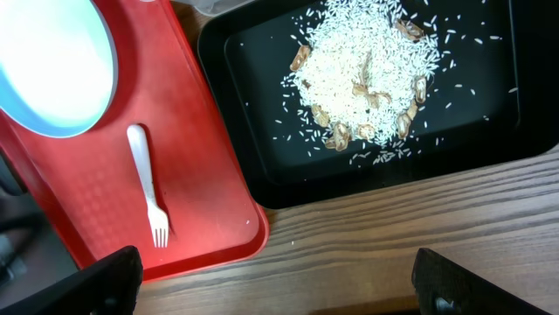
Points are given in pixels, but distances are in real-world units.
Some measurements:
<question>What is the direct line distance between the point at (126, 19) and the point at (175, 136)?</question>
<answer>13.0 cm.</answer>
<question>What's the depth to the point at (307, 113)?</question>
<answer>28.7 cm.</answer>
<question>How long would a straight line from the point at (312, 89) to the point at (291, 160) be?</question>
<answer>7.8 cm.</answer>
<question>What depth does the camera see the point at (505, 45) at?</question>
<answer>23.8 cm.</answer>
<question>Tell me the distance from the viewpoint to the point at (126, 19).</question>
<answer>29.3 cm.</answer>
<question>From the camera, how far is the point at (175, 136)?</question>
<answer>32.4 cm.</answer>
